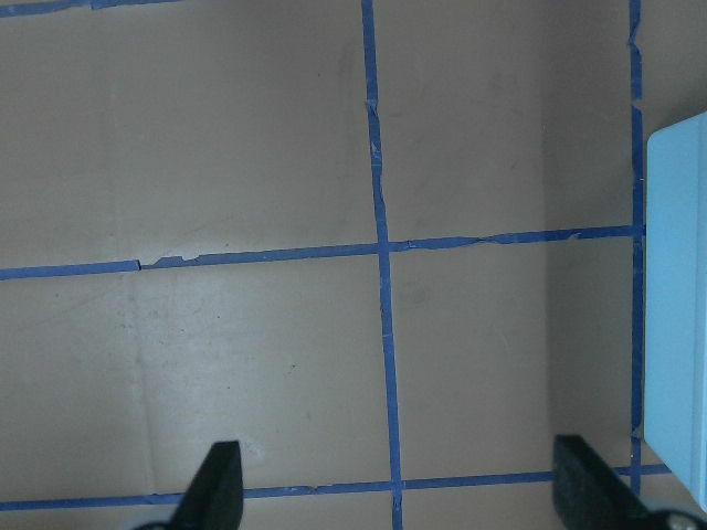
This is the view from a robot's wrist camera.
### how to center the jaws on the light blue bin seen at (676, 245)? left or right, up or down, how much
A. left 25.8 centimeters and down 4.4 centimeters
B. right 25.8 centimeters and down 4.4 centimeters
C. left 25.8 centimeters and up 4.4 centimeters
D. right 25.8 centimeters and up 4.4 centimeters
D

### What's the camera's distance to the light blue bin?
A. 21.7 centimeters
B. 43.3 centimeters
B

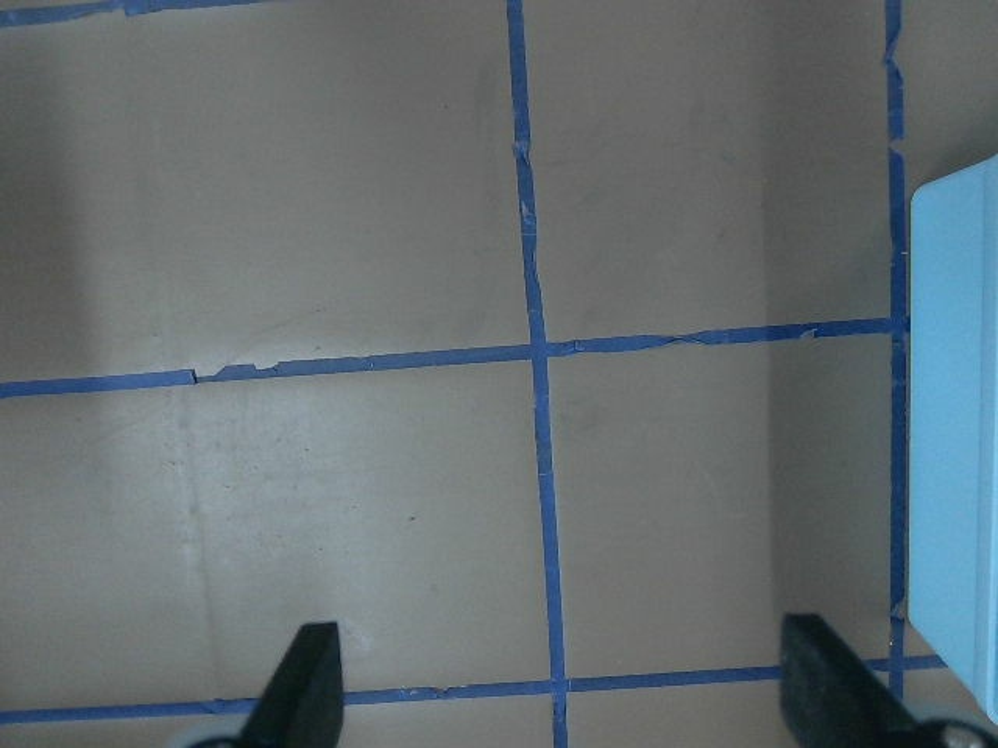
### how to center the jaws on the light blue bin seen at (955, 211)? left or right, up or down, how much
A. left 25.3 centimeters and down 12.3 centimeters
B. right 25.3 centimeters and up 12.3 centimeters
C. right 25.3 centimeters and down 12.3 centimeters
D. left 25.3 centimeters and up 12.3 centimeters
B

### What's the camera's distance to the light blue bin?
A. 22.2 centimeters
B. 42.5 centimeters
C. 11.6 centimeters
B

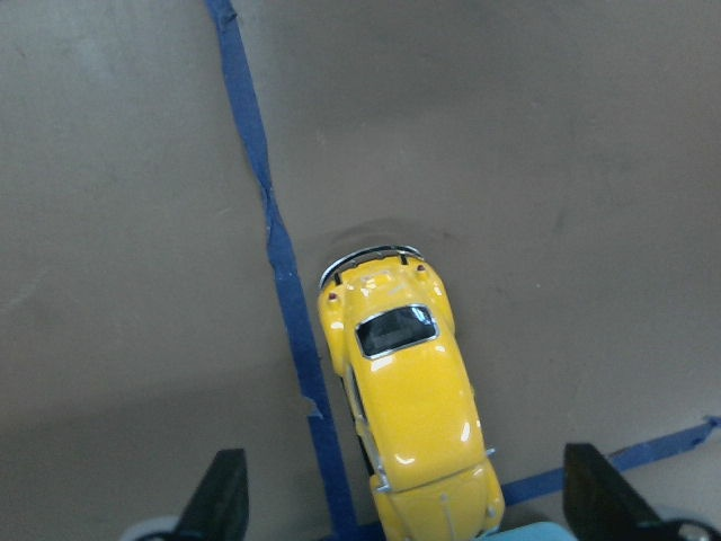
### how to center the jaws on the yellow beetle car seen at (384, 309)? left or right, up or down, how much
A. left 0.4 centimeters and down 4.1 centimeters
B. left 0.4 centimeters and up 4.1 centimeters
B

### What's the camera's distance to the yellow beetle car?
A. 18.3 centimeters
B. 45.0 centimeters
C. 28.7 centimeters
A

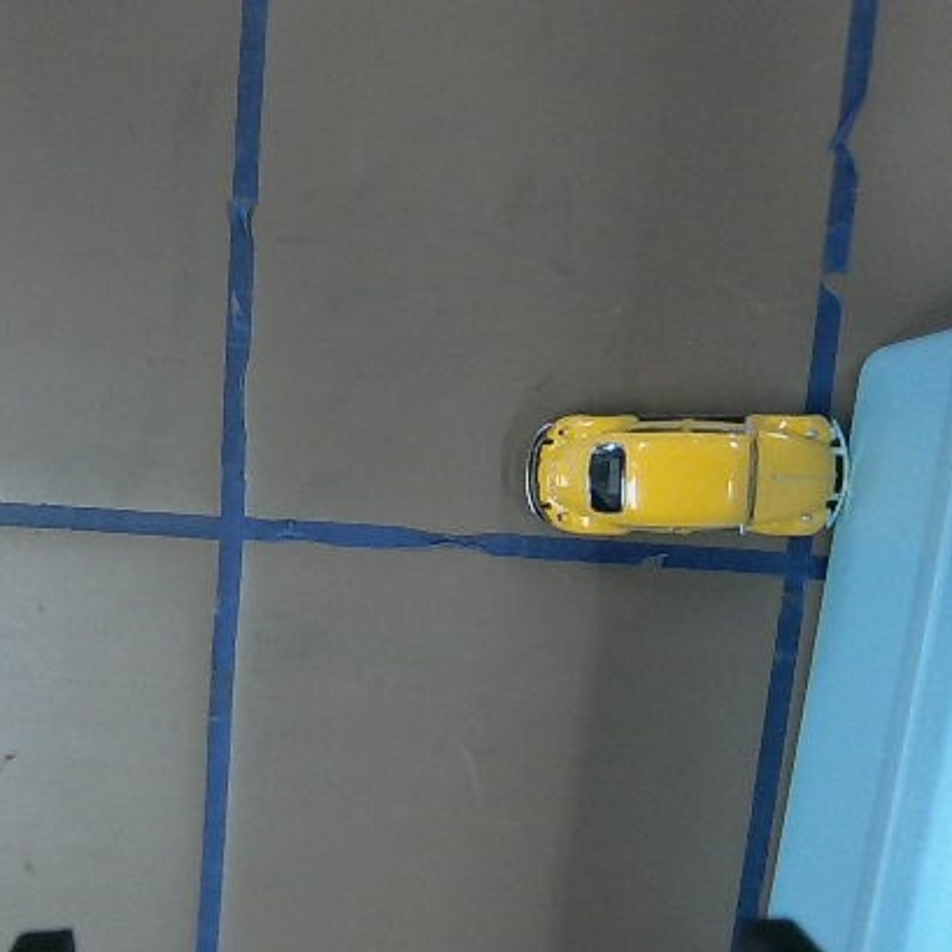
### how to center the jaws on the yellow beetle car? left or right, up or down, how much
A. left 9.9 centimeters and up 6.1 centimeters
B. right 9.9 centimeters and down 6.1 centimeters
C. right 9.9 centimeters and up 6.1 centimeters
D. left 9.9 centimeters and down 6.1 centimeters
C

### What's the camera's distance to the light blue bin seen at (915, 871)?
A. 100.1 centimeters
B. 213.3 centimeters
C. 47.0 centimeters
C

